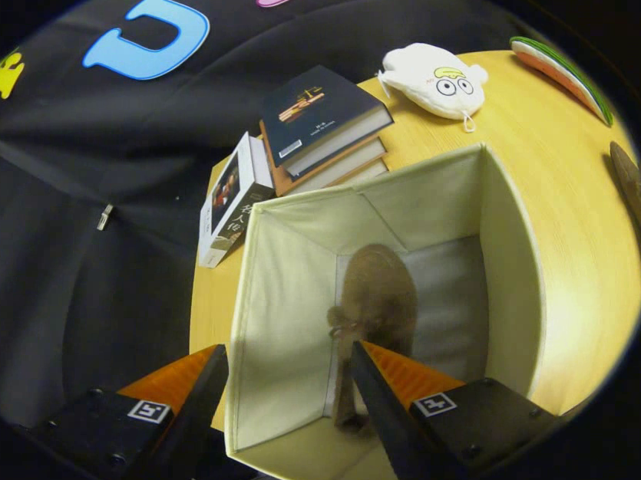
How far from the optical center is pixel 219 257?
0.51m

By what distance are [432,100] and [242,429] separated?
1.663 feet

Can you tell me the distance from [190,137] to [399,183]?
76.0 centimetres

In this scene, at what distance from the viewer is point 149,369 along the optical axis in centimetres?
64.3

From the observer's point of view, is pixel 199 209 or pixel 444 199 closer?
pixel 444 199

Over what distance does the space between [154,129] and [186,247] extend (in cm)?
60.5

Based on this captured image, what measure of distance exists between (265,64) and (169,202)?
724 millimetres

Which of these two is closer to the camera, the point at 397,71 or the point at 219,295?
the point at 397,71

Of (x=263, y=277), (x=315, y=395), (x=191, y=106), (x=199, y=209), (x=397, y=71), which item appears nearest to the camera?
(x=263, y=277)

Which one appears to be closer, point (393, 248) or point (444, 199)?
point (444, 199)

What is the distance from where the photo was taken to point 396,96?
429 millimetres

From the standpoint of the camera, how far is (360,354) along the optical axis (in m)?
0.13

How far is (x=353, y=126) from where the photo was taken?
0.29m

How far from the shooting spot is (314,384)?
0.24 meters

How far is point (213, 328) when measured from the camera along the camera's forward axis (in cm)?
48.0

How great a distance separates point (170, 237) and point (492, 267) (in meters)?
1.11

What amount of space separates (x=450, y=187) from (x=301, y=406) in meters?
0.28

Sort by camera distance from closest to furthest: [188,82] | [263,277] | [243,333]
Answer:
[243,333]
[263,277]
[188,82]

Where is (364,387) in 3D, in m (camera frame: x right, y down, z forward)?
(0.026, 0.088, 0.110)

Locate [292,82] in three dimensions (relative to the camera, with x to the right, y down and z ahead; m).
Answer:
(-0.047, -0.388, 0.437)

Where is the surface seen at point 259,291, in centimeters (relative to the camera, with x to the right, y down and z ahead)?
(-5.1, 5.0, 20.5)

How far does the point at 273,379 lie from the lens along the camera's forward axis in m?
0.19

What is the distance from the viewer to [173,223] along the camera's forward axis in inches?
36.99
